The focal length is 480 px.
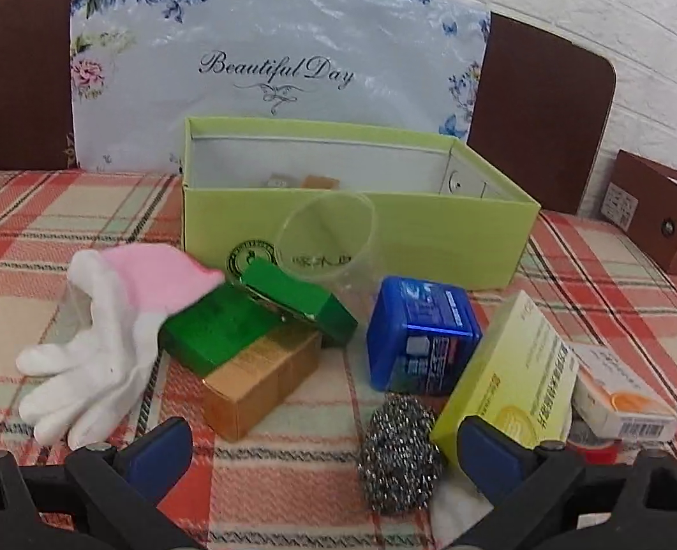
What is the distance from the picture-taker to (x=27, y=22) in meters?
0.406

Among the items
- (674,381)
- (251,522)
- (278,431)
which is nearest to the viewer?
(251,522)

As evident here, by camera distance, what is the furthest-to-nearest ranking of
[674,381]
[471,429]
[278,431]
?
1. [674,381]
2. [278,431]
3. [471,429]

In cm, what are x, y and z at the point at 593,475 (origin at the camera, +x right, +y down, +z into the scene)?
(5.1, 3.9, 7.8)

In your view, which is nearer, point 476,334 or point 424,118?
point 476,334

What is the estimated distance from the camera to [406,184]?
1.617 feet

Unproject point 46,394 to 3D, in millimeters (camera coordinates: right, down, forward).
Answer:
(-152, 60, 208)

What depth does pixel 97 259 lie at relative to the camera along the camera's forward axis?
265 millimetres

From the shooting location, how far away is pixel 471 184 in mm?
451

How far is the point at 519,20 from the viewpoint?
0.505 metres

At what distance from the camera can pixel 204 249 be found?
30.4 centimetres

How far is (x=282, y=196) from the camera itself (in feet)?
0.975

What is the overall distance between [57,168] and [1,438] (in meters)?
0.417

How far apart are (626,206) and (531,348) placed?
0.474 meters

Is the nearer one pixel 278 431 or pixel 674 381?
pixel 278 431

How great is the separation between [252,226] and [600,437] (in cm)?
25.4

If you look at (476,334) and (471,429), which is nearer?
(471,429)

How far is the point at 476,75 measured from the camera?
520 millimetres

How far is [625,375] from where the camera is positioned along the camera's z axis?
10.97 inches

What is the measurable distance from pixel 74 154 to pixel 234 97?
0.211 m

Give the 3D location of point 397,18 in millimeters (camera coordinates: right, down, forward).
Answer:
(68, -289, 475)

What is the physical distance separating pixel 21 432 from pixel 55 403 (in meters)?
0.031

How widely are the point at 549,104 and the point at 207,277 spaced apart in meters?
0.492
